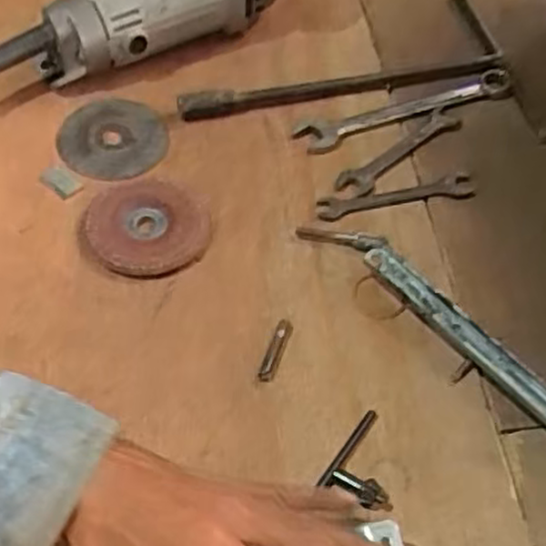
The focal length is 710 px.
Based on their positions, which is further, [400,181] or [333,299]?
[400,181]

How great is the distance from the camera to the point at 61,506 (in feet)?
1.06

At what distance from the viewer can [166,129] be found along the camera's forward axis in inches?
23.89

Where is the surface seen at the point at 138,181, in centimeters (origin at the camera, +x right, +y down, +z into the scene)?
(-10.1, -6.5, 55.3)

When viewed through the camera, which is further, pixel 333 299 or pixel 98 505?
pixel 333 299

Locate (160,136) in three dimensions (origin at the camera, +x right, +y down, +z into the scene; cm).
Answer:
(-9.1, -10.5, 60.0)

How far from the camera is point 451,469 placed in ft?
1.43

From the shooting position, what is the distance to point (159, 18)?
2.025 ft

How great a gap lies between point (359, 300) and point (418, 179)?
0.13 metres

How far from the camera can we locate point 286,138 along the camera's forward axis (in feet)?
1.99

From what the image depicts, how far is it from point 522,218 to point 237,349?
0.820ft

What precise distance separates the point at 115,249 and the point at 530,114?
1.192 ft

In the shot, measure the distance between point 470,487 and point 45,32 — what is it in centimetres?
47.1

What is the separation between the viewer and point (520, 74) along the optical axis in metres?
0.67

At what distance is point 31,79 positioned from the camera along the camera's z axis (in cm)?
62.4

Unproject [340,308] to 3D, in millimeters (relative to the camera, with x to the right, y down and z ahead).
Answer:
(47, 27, 510)

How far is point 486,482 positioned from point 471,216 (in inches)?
8.63

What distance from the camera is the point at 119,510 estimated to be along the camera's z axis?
0.32 meters

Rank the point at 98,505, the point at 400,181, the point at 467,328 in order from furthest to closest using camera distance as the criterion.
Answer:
the point at 400,181
the point at 467,328
the point at 98,505

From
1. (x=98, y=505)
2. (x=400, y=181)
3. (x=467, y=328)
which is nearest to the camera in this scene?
(x=98, y=505)

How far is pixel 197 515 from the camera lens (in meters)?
0.32

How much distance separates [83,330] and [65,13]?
0.867 feet
